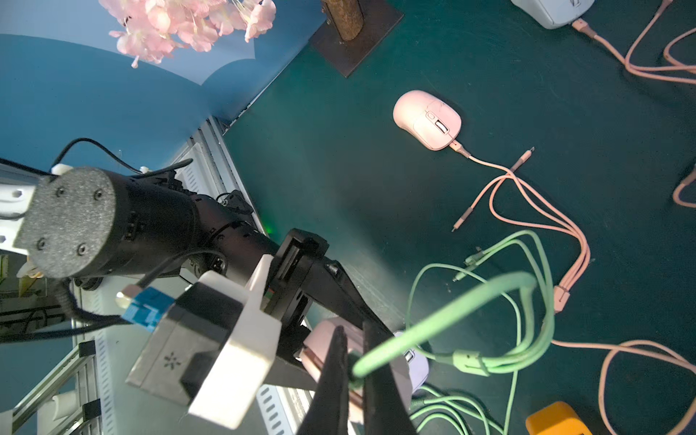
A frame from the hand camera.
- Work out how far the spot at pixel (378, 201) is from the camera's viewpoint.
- Approximately 15.0 inches
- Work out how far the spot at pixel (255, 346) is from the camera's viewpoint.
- Approximately 3.6 inches
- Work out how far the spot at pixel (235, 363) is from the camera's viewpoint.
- Approximately 3.4 inches
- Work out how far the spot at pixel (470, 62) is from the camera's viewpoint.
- Approximately 14.7 inches
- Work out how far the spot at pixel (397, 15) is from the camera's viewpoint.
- Approximately 17.6 inches
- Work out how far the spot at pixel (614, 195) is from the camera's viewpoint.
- Approximately 10.8 inches
